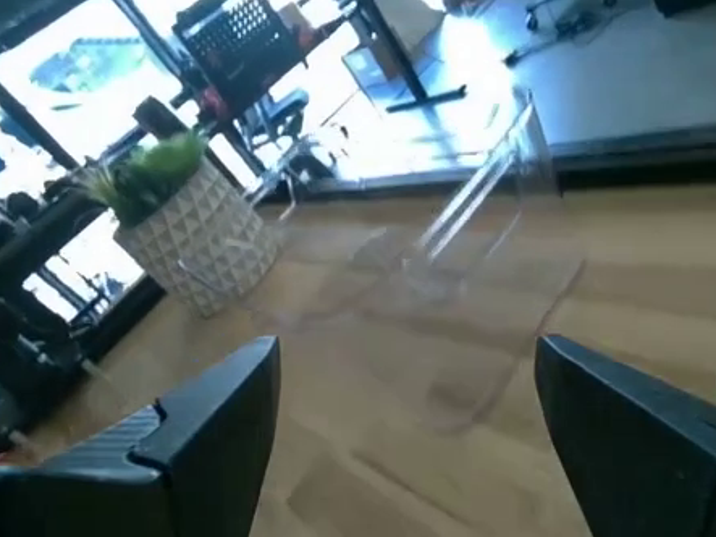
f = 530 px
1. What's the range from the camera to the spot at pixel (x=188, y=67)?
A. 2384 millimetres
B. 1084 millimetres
A
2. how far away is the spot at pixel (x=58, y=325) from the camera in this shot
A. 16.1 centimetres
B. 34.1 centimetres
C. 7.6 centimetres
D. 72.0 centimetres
D
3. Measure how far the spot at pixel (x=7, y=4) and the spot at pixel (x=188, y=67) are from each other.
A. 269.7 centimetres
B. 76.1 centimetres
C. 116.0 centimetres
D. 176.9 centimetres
D
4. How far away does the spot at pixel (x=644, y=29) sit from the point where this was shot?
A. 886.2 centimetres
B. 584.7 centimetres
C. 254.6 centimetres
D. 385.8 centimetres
C
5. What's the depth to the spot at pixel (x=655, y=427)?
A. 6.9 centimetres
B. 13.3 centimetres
A
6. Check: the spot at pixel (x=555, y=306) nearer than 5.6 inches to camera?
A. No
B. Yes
A
